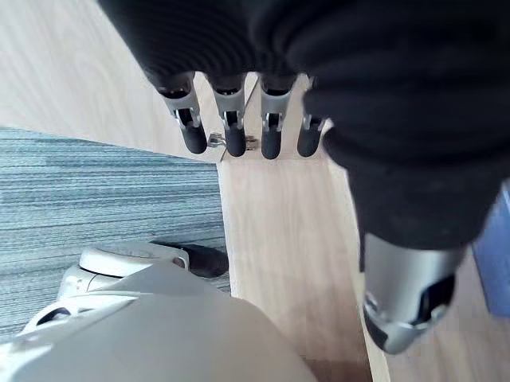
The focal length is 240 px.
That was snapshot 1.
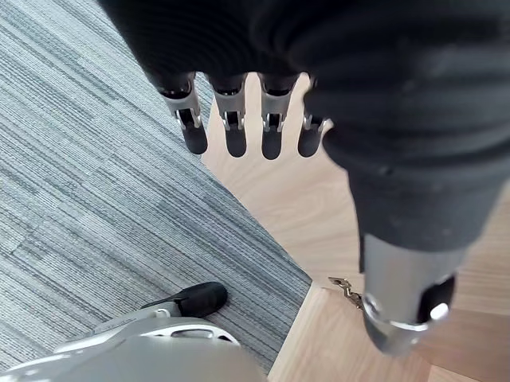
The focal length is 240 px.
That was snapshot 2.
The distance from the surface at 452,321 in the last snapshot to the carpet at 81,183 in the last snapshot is 0.722 m.
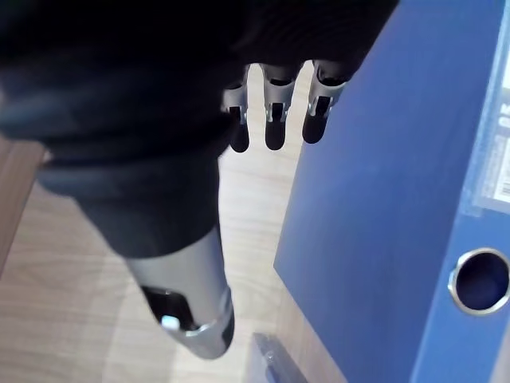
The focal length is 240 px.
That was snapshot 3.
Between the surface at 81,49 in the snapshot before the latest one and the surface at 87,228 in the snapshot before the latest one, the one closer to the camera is the surface at 87,228 in the snapshot before the latest one.
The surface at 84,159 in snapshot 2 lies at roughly 0.546 m from the camera.
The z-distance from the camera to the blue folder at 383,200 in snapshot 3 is 0.154 m.
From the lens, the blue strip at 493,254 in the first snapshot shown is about 0.209 m away.
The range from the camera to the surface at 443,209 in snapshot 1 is 0.048 m.
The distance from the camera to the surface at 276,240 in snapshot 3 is 0.385 m.
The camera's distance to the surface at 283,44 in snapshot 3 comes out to 0.063 m.
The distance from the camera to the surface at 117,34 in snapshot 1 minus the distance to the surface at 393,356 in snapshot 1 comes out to 0.097 m.
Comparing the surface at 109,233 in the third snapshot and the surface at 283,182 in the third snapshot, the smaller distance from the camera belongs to the surface at 109,233 in the third snapshot.
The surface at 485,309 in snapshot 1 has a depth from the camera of 0.207 m.
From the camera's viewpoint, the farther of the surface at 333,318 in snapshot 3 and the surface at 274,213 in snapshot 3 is the surface at 274,213 in snapshot 3.
